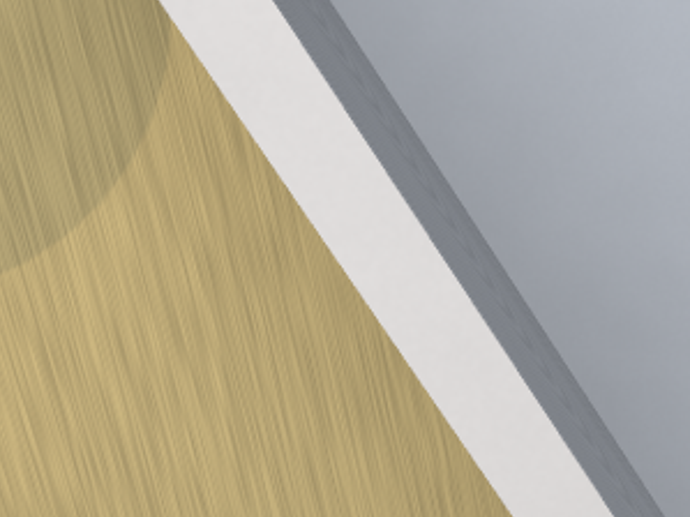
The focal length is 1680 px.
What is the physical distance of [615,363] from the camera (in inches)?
9.14

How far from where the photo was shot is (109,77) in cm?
22.0

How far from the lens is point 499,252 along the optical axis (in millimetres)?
226

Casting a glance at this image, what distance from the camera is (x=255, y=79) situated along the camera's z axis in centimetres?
14.2

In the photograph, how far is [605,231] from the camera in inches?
8.91

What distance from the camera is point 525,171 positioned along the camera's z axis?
0.732 feet

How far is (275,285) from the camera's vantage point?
23.0cm
